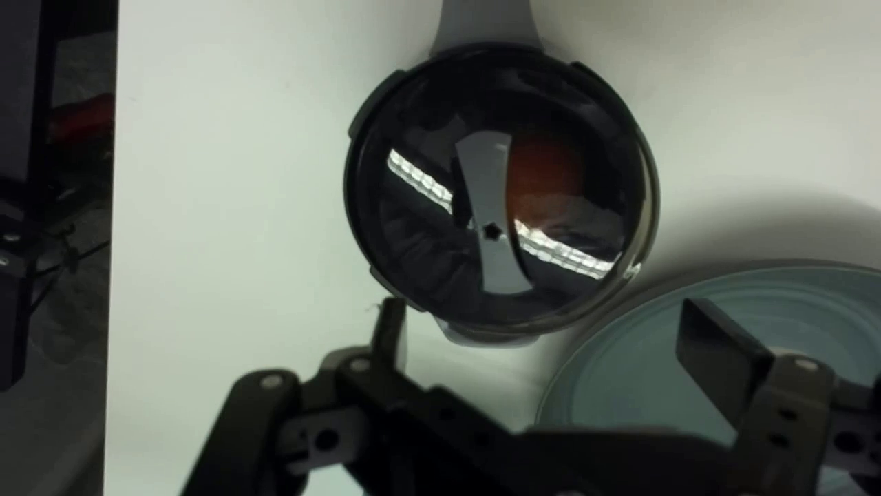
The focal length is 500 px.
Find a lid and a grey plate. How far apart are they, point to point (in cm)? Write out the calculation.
Lid: pixel (503, 183), depth ≈ 18.2 cm
Grey plate: pixel (806, 304), depth ≈ 28.5 cm
Difference in the image plane ≈ 19.1 cm
Depth difference = 28.5 - 18.2 = 10.3 cm
Total distance = √(difference in the image plane² + depth difference²) = √(19.1² + 10.3²) = 21.7 cm
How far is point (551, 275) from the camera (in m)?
0.196
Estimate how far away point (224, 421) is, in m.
0.097
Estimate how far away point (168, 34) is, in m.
0.256
